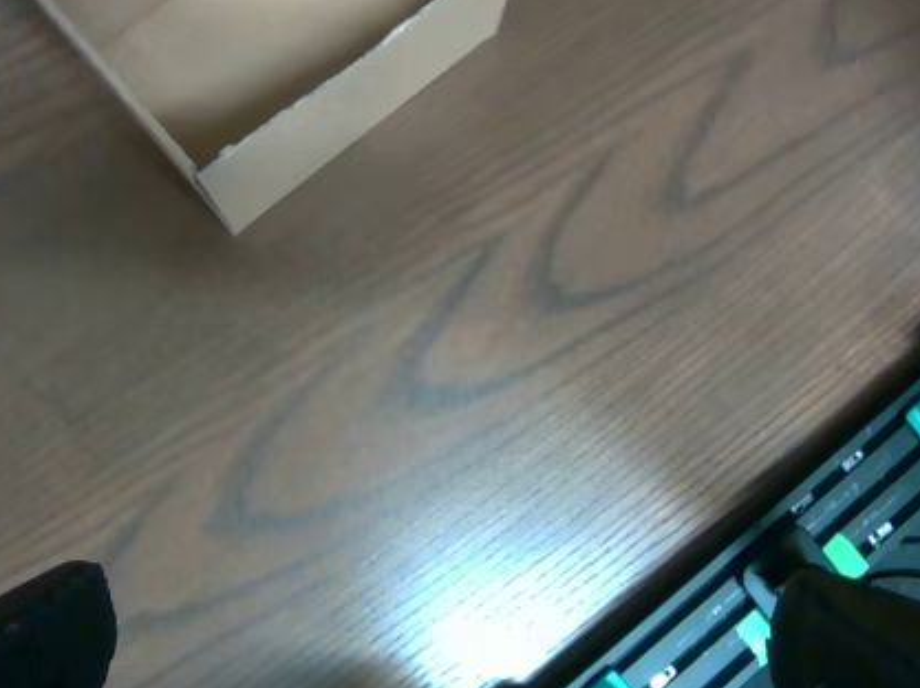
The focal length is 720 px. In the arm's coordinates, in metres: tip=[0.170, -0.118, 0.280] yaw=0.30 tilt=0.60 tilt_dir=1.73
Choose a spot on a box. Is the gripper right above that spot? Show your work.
Box: at (259, 51)
Going straight down, the gripper lands at: (380, 487)
Offset right in the image ≈ -0.074 m
Offset up in the image ≈ 0.239 m
Image right, in the arm's axes = (cos(yaw), sin(yaw)) = (cos(0.30), sin(0.30)) = (0.955, 0.296)
Image up, in the arm's axes = (-sin(yaw), cos(yaw)) = (-0.296, 0.955)
Move = offset right × image right + offset up × image up = -0.074 × (0.955, 0.296) + 0.239 × (-0.296, 0.955) = (-0.141, 0.206) m
Goal = tip + move = (0.170, -0.118) + (-0.141, 0.206) = (0.029, 0.088) m
Distance to move = √((-0.141)² + 0.206²) = 0.250 m
Lined up (within 0.02 m)? 0.250 ≥ 0.02, so no
